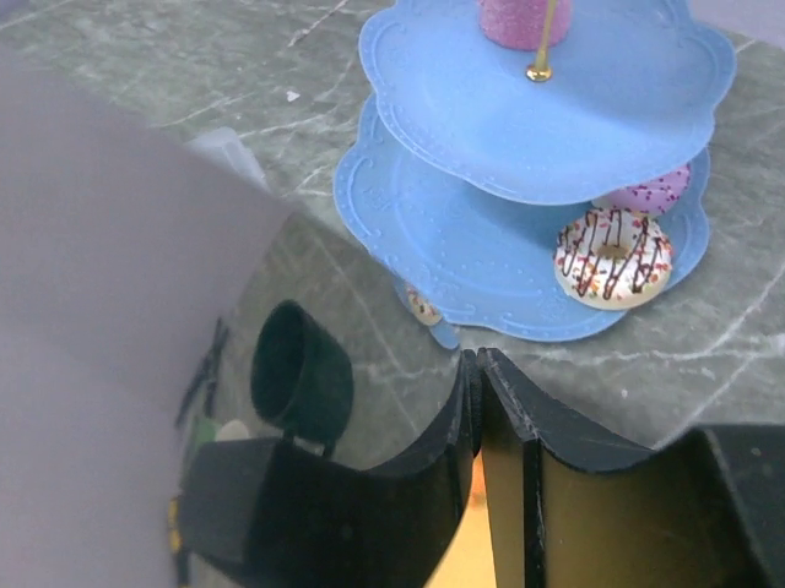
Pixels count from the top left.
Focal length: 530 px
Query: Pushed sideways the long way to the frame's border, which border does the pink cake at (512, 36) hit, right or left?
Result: left
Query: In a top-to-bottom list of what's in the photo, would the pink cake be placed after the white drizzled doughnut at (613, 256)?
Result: no
